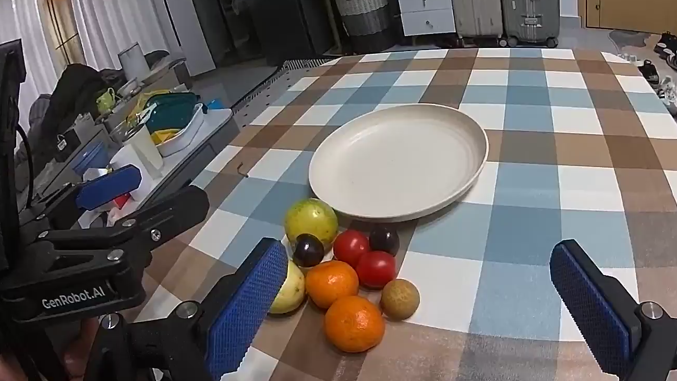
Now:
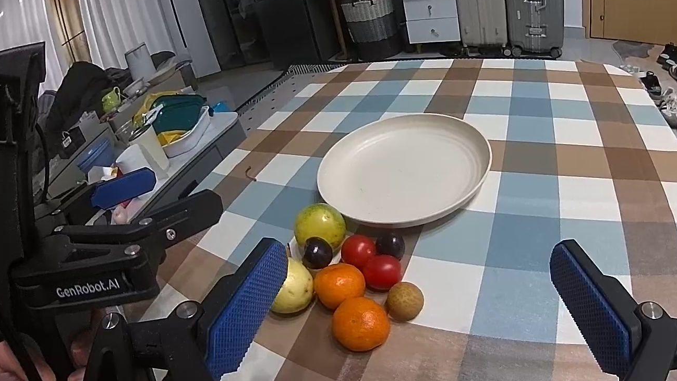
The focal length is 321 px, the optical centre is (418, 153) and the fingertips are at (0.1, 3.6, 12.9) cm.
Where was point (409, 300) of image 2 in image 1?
[403, 298]
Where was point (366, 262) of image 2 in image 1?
[359, 259]
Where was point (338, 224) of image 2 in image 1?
[329, 219]
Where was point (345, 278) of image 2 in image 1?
[336, 277]
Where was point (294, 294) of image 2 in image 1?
[285, 293]
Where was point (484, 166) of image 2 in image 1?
[481, 156]
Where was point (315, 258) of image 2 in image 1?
[305, 256]
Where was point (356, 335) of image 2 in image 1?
[348, 336]
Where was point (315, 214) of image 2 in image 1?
[306, 209]
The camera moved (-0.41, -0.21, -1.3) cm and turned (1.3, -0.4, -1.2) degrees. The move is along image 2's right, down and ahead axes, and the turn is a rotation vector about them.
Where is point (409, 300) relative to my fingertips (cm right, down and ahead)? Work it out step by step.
Match in image 1: (403, 298)
Lens distortion: small
With the camera's turn undone = (403, 298) rotated by (-1.3, 0.4, 1.2) degrees = (402, 306)
Disparity in x = 402 - 409 = -7 px, too small to triangulate
Estimated depth: about 23.8 cm
Right of the camera: about -0.7 cm
Down from the camera: about 11.8 cm
Offset = (right, down, depth) - fingertips = (-0.7, 11.8, 23.8) - (0.1, 3.6, 12.9) = (-0.8, 8.2, 10.9) cm
Would closing now pinch that exact spot? no
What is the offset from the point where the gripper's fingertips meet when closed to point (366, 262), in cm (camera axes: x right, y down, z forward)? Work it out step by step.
Match in image 1: (359, 259)
Lens distortion: small
With the camera's turn undone = (359, 259) rotated by (-1.3, 0.4, 1.2) degrees = (359, 266)
Disparity in x = 359 - 366 = -7 px, too small to triangulate
Estimated depth: about 28.1 cm
Right of the camera: about -4.8 cm
Down from the camera: about 10.0 cm
Offset = (right, down, depth) - fingertips = (-4.8, 10.0, 28.1) - (0.1, 3.6, 12.9) = (-4.9, 6.4, 15.2) cm
Would closing now pinch that exact spot? no
